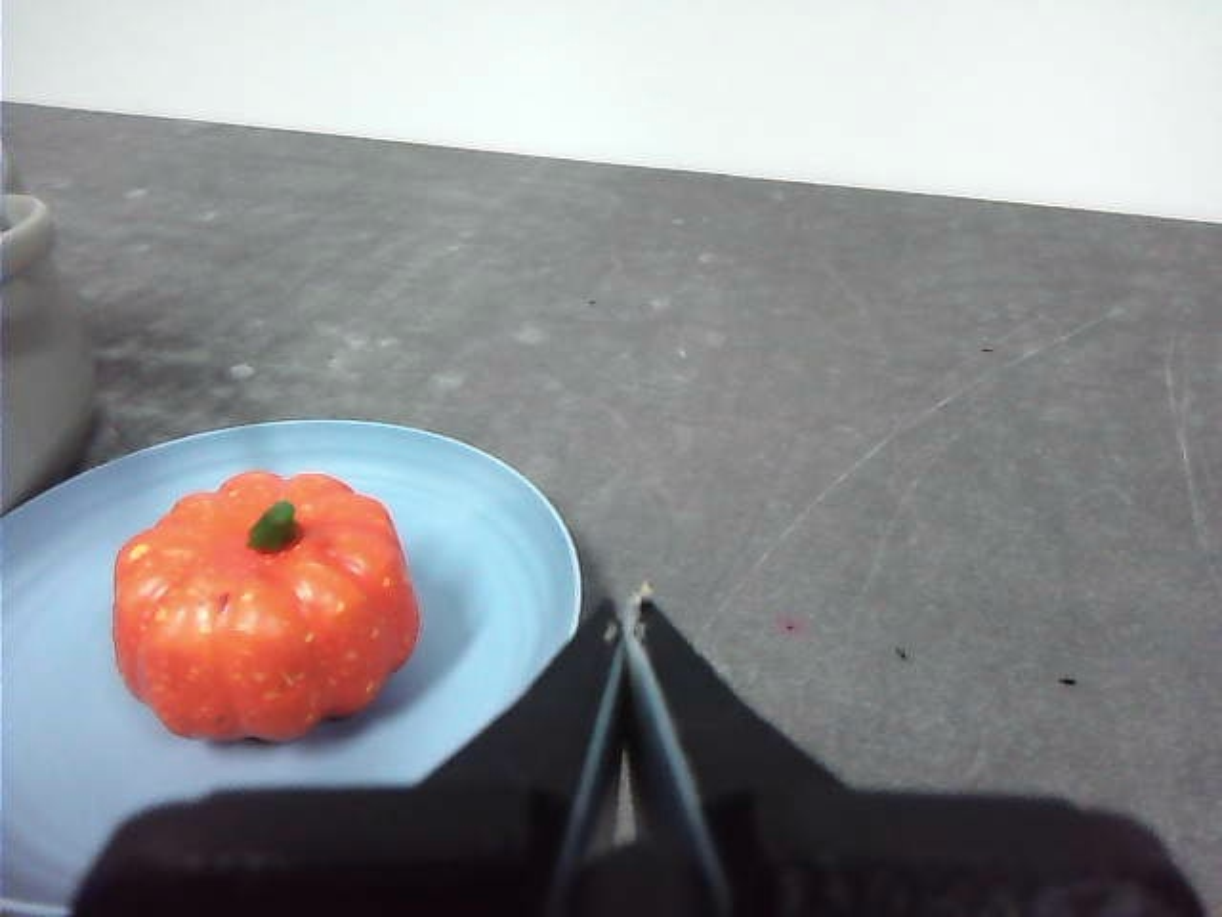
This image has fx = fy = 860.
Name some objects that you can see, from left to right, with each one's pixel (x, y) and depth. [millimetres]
- gray pot: [46, 381]; 296 mm
- orange pumpkin: [262, 604]; 218 mm
- light blue plate: [497, 577]; 304 mm

